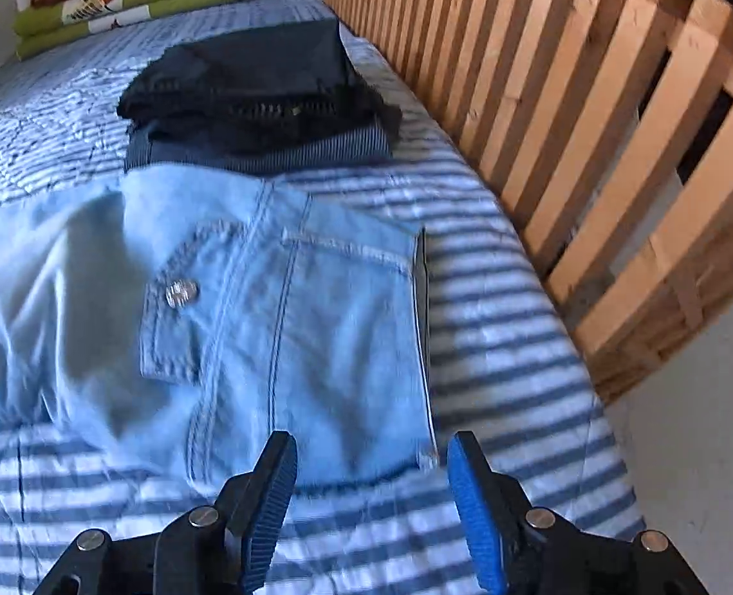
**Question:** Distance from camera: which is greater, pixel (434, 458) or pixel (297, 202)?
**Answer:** Pixel (297, 202).

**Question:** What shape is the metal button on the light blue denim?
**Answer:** Round

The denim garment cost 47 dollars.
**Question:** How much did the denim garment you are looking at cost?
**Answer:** 47 dollars

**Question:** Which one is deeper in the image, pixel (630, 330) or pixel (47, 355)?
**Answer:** Pixel (630, 330).

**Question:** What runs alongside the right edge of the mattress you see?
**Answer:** A railing of wooden slats runs next to the mattress.

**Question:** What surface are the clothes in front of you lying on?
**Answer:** They are lying on a bed with a blue and white striped cover.

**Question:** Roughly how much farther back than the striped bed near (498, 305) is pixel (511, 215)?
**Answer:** 9.9 cm.

